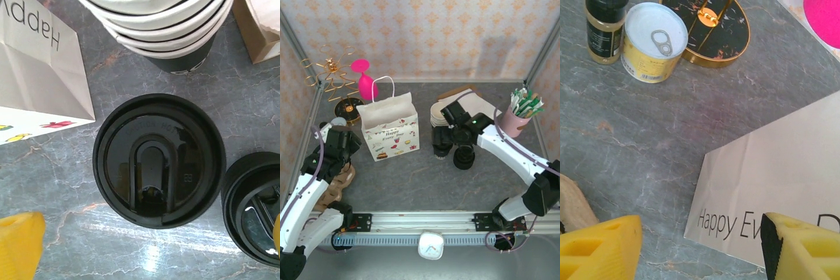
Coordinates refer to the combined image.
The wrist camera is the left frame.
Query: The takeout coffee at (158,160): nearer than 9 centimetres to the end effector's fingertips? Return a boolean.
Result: True
